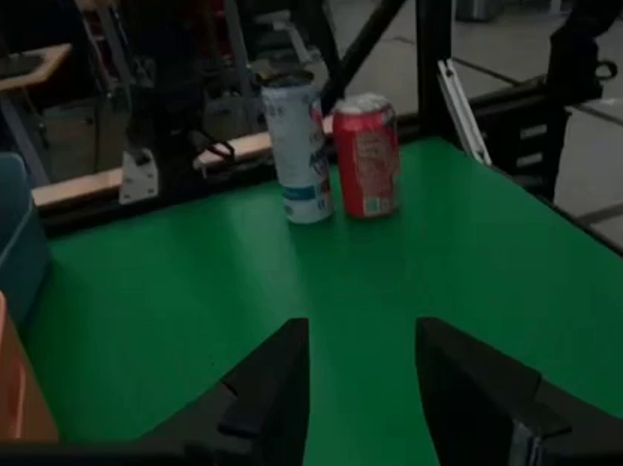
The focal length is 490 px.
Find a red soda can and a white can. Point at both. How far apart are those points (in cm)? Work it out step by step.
Red soda can: pixel (363, 118), depth ~ 46.6 cm
White can: pixel (290, 94), depth ~ 46.9 cm
Offset in the image plane ~ 7.5 cm
Depth offset = 46.9 - 46.6 = 0.3 cm
Total distance = sqrt(offset in the image plane**2 + depth offset**2) = sqrt(7.5**2 + 0.3**2) = 7.5 cm
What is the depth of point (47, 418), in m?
0.31
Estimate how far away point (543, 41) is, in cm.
356.8
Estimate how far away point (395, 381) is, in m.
0.35
